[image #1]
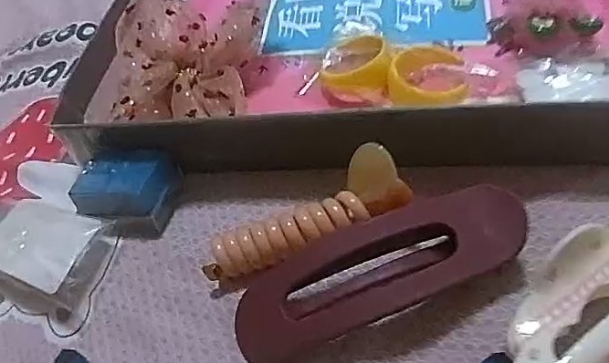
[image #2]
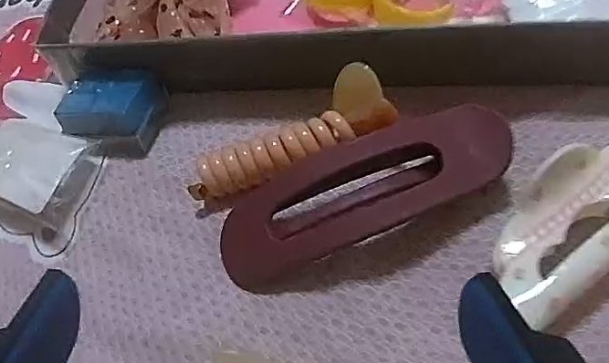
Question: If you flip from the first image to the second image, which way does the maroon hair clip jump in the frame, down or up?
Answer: up

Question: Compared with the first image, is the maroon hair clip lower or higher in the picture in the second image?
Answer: higher

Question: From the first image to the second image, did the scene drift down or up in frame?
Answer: up

